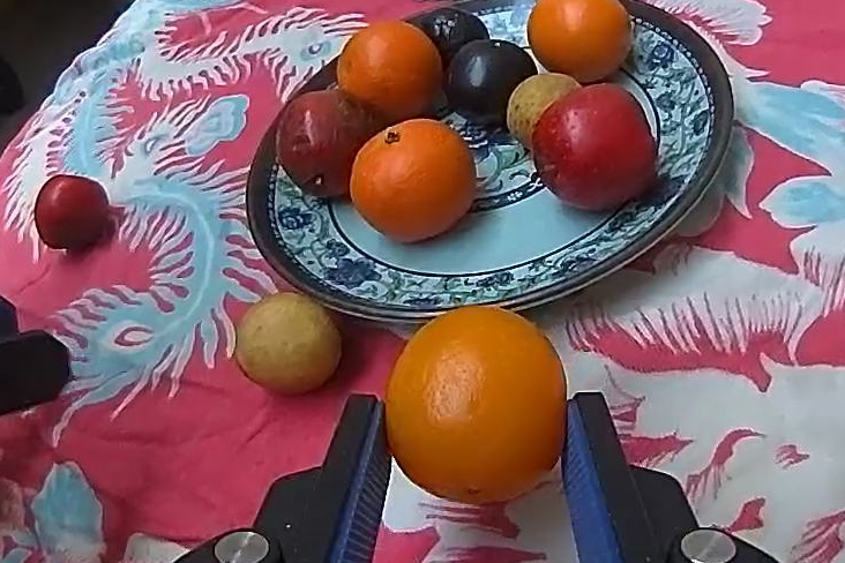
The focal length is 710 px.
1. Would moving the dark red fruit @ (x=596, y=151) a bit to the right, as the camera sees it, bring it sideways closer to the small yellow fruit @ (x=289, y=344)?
no
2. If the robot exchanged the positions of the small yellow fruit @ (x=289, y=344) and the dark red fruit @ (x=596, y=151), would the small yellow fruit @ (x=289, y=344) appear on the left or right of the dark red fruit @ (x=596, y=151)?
right
